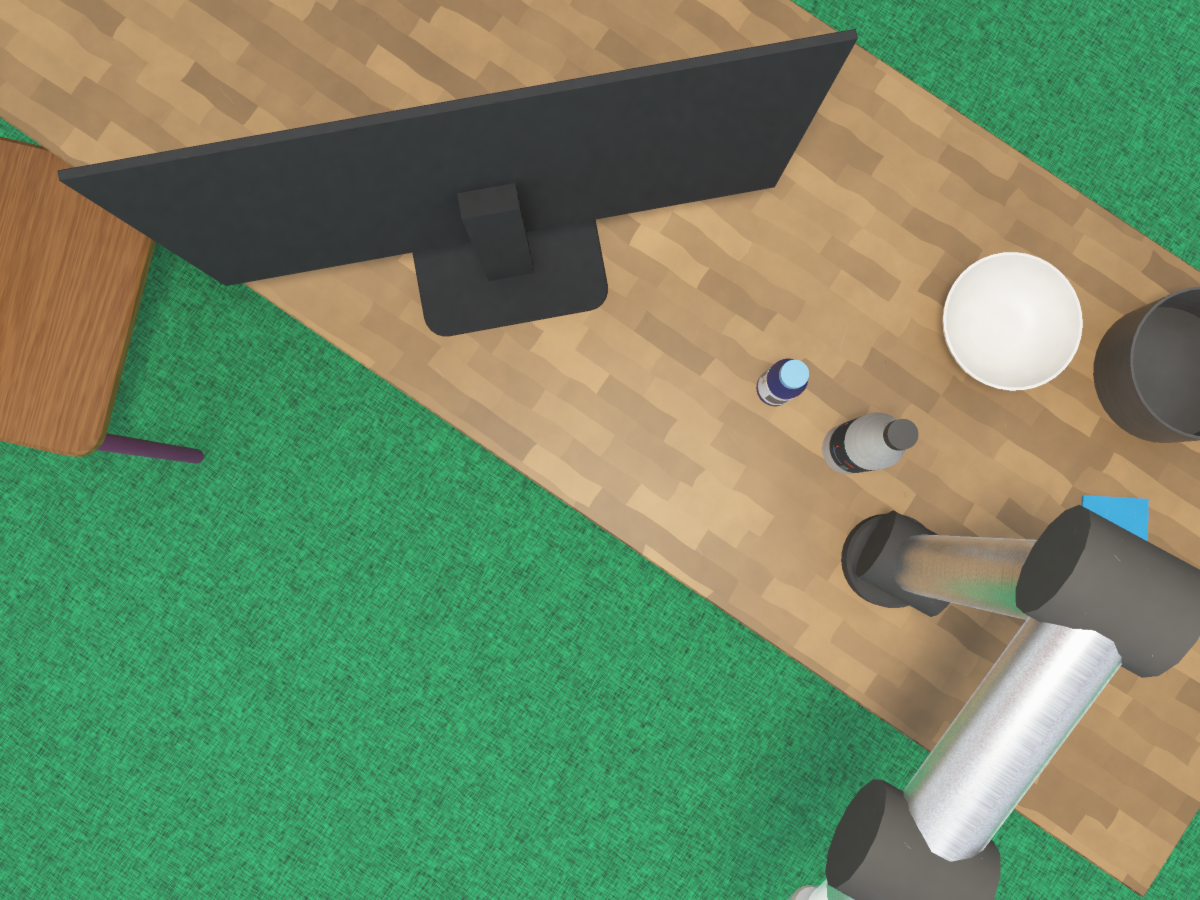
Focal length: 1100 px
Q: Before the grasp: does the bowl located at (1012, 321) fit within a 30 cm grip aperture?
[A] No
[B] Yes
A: B
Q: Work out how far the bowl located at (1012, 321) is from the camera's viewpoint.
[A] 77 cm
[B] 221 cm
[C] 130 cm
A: C
